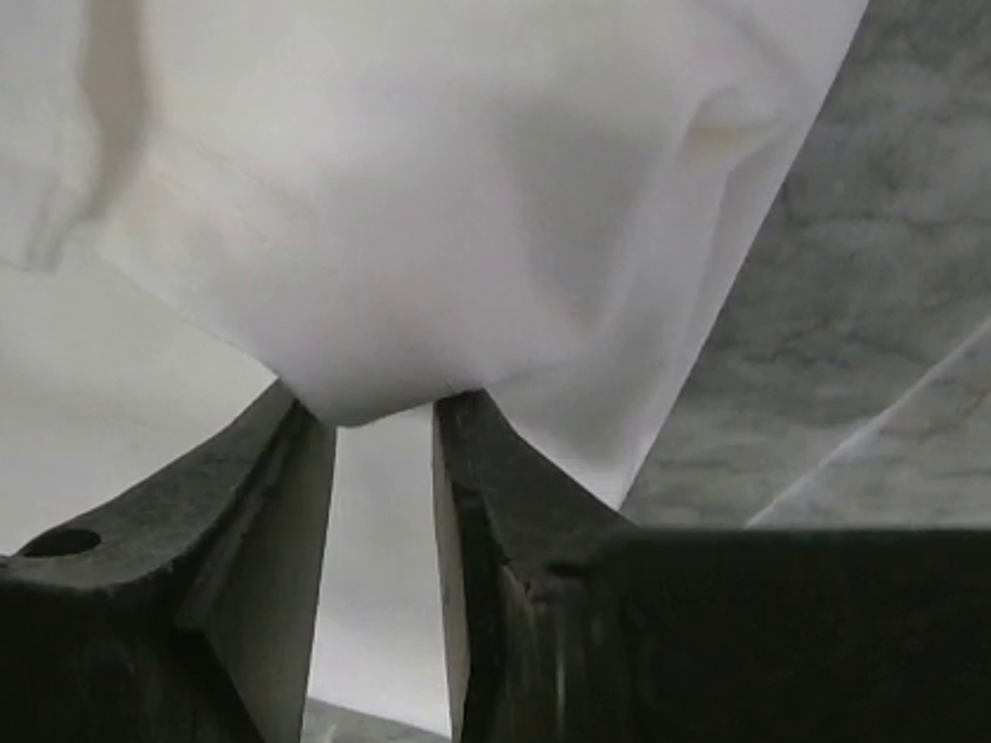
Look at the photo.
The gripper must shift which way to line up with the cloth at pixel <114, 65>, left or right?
left

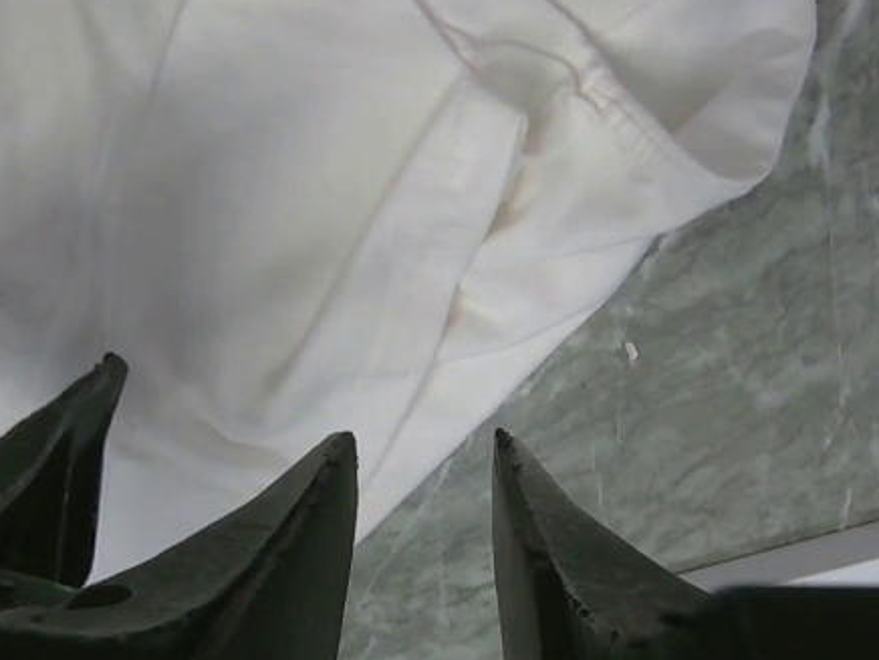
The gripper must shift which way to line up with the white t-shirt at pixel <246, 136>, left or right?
left

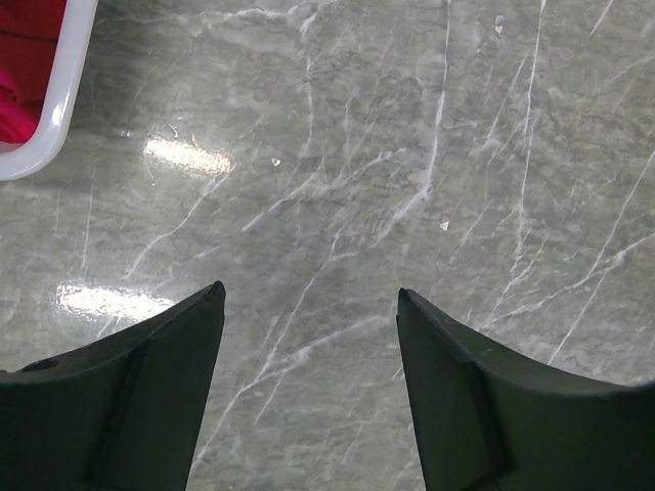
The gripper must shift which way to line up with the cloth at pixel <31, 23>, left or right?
left

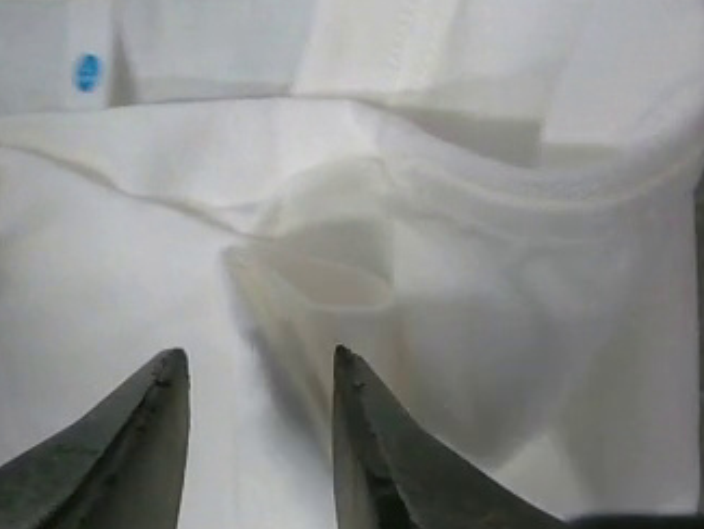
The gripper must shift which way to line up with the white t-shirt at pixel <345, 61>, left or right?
right

